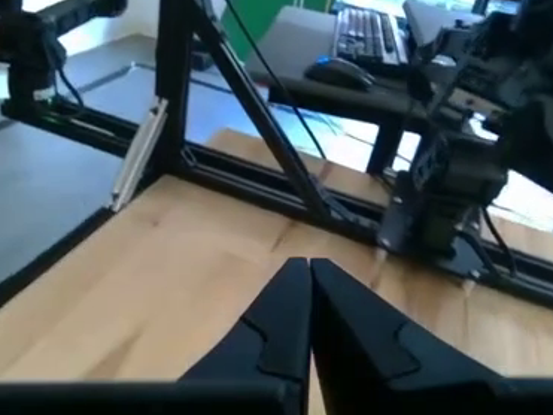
<question>does the camera sit more than 200 millimetres from point (498,138)
1: Yes 2: No</question>
<answer>1: Yes</answer>
<question>Less than 2000 millimetres from the camera: is that where point (404,187) is?
1: Yes 2: No</question>
<answer>1: Yes</answer>
<question>Depth estimate for point (160,269), please.
1: 233 millimetres 2: 346 millimetres 3: 157 millimetres 4: 515 millimetres</question>
<answer>4: 515 millimetres</answer>
<question>how much further is point (392,70) than point (100,247) from the cam
1: 1000 millimetres 2: 210 millimetres 3: 458 millimetres 4: 96 millimetres</question>
<answer>3: 458 millimetres</answer>
<question>i need the depth for point (413,317)
1: 244 millimetres 2: 519 millimetres</question>
<answer>2: 519 millimetres</answer>
